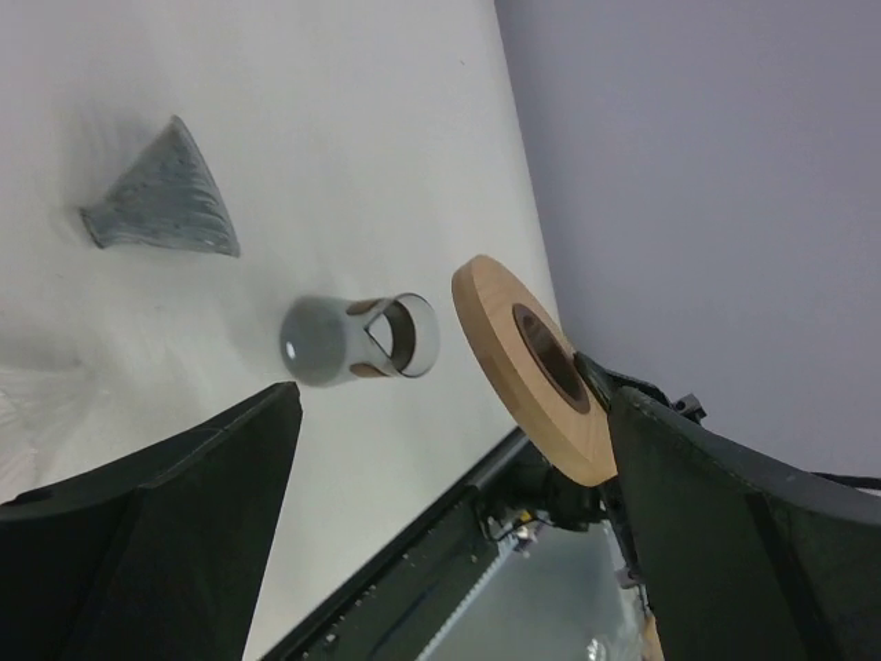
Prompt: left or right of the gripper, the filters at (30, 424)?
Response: Left

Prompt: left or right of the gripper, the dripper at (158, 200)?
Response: Left

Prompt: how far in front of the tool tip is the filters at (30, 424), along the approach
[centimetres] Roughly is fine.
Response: 9 cm

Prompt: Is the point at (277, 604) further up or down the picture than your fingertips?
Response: Down

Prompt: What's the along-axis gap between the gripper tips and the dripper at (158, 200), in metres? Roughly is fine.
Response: 0.22 m

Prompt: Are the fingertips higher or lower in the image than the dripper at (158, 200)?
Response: Lower

